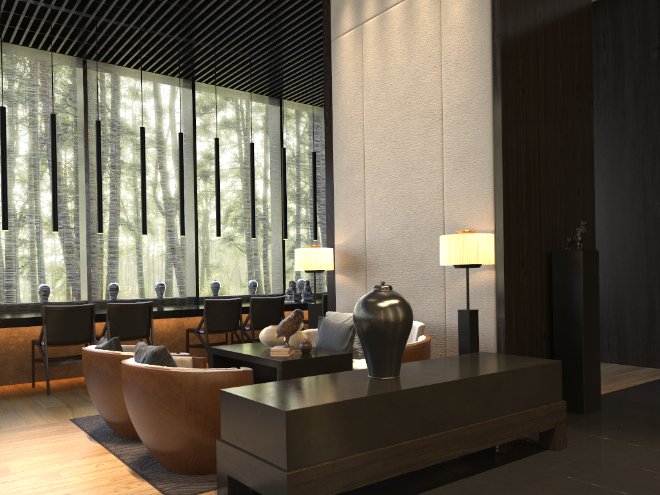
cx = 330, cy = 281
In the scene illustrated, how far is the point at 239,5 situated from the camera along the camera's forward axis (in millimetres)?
6107

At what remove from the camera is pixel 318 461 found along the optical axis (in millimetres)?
2316

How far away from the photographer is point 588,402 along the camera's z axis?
4.19 metres

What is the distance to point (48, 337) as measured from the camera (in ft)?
17.6

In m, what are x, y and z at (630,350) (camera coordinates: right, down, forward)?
(3.34, 0.77, 6.34)

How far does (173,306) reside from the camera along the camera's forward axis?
7426 mm

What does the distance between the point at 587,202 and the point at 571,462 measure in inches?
96.9

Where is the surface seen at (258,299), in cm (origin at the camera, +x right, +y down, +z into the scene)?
(-84, 21, 664)

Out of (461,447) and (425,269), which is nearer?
(461,447)

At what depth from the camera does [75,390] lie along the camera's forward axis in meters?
5.48

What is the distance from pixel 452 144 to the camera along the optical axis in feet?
14.6

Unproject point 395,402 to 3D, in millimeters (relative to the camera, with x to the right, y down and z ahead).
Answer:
(295, 547, 2576)

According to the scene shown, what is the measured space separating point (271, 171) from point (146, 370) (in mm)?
6632

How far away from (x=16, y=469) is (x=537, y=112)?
4.21 metres

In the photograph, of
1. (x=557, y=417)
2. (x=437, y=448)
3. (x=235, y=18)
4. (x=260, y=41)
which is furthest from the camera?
(x=260, y=41)

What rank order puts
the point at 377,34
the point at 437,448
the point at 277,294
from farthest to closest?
1. the point at 277,294
2. the point at 377,34
3. the point at 437,448

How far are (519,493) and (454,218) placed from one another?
2.31 metres

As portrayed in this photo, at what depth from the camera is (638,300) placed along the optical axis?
20.6ft

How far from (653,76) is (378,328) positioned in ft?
17.1

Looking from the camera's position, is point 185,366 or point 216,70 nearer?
point 185,366

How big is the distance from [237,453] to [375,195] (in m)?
3.18

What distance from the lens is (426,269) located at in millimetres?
4699

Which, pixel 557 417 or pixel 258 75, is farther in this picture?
pixel 258 75
